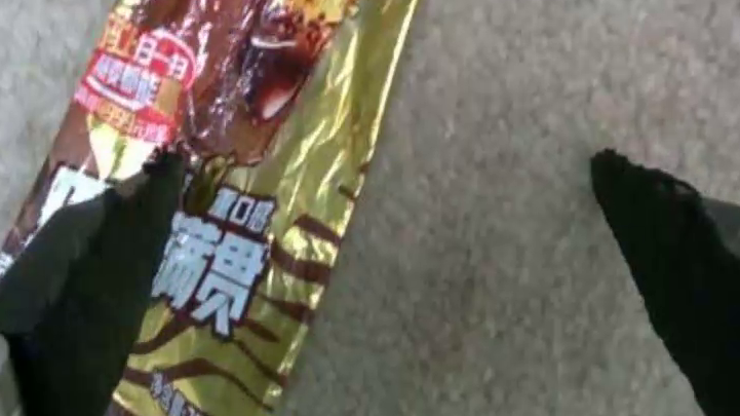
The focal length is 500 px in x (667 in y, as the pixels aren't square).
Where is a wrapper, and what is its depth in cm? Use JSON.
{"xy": [247, 49], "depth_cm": 12.5}
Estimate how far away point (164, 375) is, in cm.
11.9
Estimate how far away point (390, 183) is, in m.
0.126
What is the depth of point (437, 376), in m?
0.122
